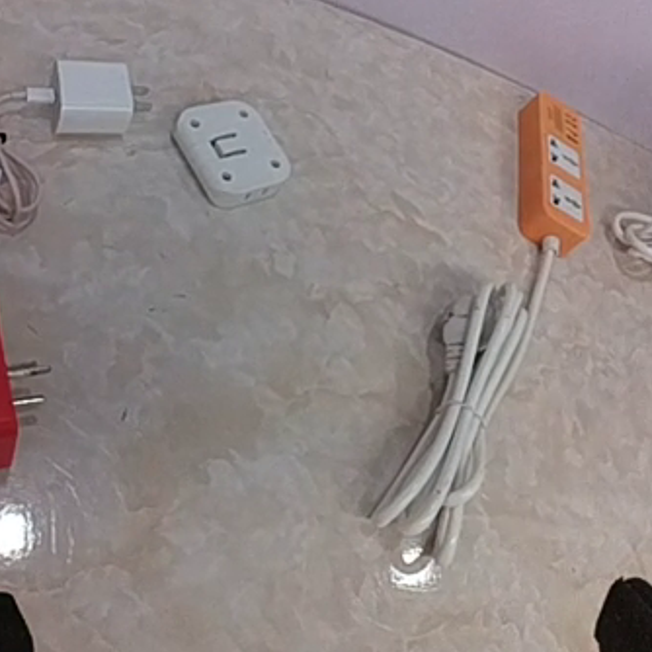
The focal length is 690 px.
Query: If someone pokes the right side of the plug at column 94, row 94 from the camera's perspective, does it slide farther or closer with respect to the white adapter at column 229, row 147?
Result: farther
Query: If this image were rotated 180 degrees, on which side of the plug would the white adapter be, left or right?
Result: left
